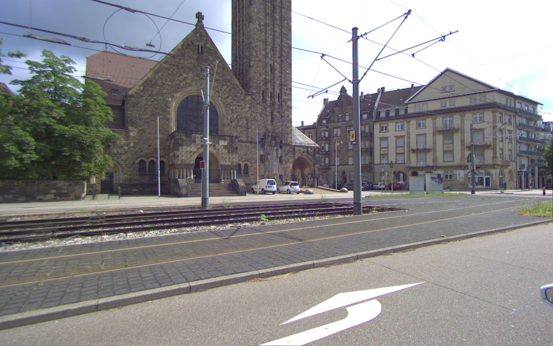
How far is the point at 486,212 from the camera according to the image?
11.1 meters

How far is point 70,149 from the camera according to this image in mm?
23029

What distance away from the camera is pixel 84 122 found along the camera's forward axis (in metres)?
25.1

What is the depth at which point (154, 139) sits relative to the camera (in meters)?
33.1

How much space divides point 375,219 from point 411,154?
195 feet

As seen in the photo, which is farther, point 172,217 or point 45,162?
point 45,162

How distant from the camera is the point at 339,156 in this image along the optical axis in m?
71.9

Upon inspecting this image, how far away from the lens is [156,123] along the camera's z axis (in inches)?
1107

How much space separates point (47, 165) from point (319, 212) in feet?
76.2

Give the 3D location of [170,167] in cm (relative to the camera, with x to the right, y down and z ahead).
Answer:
(-1289, -85, 3369)

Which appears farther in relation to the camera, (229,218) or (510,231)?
(229,218)

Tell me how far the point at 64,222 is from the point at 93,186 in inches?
764

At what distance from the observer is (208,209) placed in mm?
14571

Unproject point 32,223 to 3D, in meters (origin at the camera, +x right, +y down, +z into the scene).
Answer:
(-8.60, 1.63, 9.92)

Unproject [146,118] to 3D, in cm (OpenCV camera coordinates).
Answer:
(-1521, -624, 3267)

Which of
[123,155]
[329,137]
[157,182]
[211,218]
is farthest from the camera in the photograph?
[329,137]

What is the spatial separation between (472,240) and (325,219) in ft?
13.6

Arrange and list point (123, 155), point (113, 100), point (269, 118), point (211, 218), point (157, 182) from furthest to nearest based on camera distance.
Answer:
1. point (269, 118)
2. point (113, 100)
3. point (123, 155)
4. point (157, 182)
5. point (211, 218)

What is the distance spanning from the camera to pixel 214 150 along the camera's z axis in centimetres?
3314

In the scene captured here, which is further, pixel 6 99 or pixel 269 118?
pixel 269 118

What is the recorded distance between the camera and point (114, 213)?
12500mm

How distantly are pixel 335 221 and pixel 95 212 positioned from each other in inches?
451

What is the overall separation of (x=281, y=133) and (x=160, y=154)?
17.2 m
